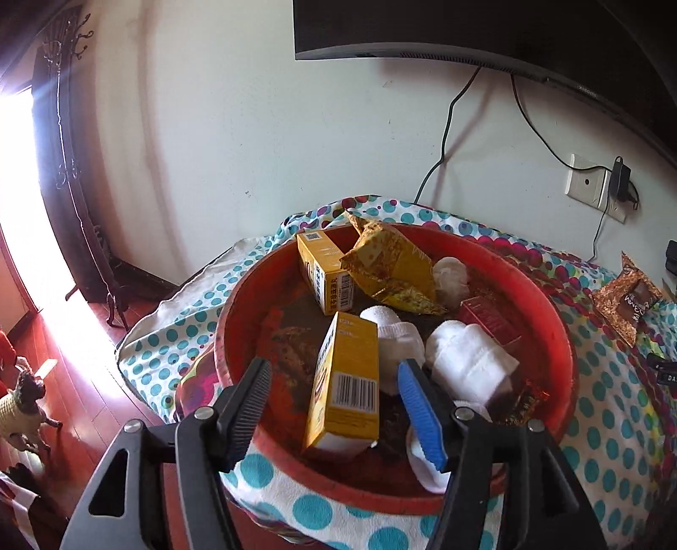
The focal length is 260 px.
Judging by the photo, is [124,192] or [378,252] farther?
[124,192]

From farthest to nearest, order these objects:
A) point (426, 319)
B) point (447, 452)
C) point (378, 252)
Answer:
point (426, 319)
point (378, 252)
point (447, 452)

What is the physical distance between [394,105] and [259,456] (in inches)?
21.48

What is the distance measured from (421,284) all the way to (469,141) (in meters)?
0.339

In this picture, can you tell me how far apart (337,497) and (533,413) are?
16.1cm

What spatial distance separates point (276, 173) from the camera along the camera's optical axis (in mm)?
581

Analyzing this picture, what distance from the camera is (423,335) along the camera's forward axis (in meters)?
0.233

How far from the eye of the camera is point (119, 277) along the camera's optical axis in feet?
4.493

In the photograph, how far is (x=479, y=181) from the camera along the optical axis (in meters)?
0.402

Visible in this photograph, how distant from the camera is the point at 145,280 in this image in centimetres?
131.8

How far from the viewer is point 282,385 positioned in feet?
0.635

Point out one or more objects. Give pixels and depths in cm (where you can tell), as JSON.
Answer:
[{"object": "small dog", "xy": [21, 406]}, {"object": "gold snack bag", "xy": [393, 266], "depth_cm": 22.4}, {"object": "small red box", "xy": [491, 317], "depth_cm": 20.5}, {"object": "round red tray", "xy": [562, 338]}]

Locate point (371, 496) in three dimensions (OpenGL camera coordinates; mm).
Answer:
(18, -98, -95)

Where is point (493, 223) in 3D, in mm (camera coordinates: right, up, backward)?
(314, 135, -432)

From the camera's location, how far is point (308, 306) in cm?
26.9

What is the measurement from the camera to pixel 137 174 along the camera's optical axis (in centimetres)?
83.7

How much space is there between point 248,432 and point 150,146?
111.3cm

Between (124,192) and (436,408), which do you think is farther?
(124,192)
